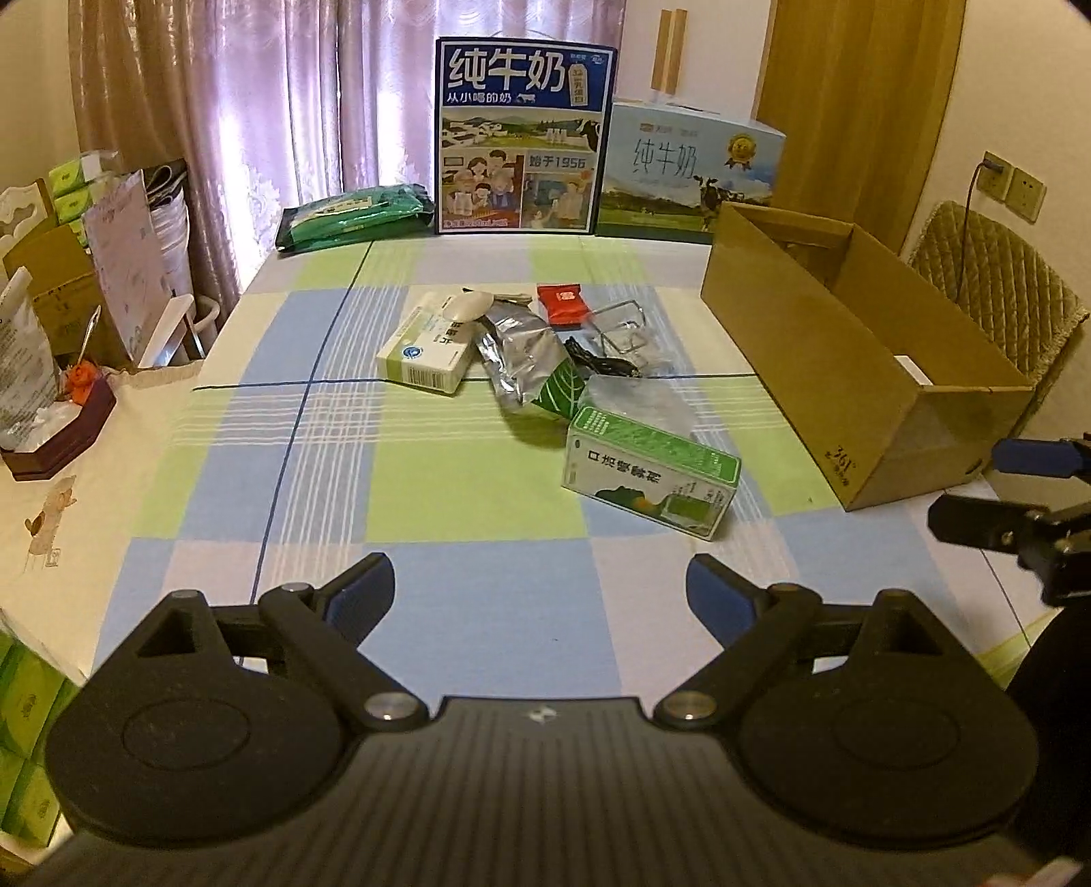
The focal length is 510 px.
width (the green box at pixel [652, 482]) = 5.8 centimetres
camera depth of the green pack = 60.2 centimetres
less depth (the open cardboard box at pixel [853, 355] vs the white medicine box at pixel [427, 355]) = the open cardboard box
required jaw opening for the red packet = 4.5 centimetres
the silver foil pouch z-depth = 40.5 centimetres
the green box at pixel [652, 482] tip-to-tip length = 11.5 centimetres
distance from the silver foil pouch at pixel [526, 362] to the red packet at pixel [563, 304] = 13.8 centimetres
